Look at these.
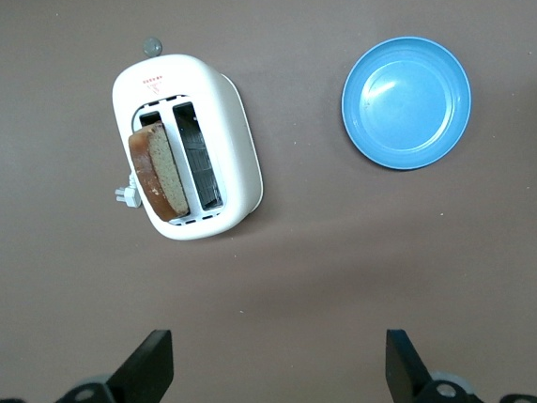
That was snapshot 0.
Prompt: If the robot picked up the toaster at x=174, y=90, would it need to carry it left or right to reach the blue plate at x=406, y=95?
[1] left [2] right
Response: [2]

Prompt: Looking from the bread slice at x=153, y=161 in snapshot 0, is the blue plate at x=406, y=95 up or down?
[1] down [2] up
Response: [2]

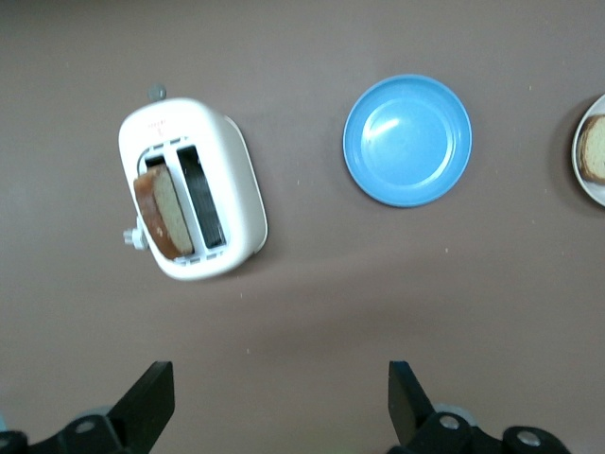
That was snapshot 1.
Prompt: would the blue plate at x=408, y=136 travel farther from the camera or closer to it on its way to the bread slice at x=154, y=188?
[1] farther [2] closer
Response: [2]

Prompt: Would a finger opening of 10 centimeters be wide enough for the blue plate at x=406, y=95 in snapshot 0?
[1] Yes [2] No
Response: [2]

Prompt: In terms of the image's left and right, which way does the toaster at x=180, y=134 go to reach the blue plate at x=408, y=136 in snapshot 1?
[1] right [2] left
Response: [1]

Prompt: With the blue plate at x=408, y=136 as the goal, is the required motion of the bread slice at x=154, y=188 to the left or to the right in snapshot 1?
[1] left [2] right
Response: [2]

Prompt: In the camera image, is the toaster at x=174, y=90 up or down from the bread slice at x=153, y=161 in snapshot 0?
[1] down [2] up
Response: [2]

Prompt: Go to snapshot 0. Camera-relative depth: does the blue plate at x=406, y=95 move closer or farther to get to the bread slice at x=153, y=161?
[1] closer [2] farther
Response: [1]

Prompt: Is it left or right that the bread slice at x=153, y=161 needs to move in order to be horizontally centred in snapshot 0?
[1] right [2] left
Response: [1]

